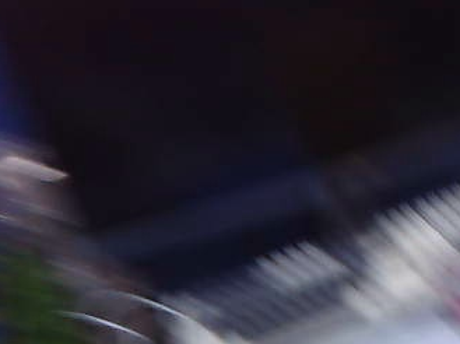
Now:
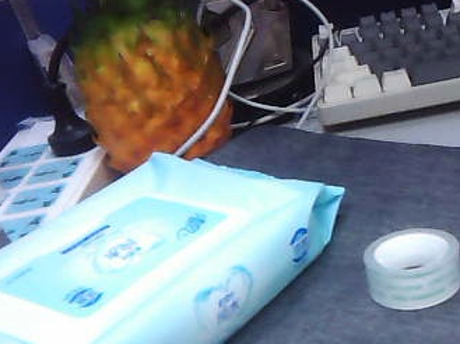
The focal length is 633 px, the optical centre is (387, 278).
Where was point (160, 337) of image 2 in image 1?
out of view
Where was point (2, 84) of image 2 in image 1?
out of view
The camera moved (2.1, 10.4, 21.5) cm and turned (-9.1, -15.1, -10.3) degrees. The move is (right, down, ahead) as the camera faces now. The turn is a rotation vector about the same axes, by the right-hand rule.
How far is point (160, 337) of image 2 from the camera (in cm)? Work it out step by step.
Match in image 1: out of view, so can't triangulate
Estimated depth ~ 25.1 cm
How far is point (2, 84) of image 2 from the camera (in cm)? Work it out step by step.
Match in image 1: out of view, so can't triangulate
Estimated depth ~ 53.1 cm
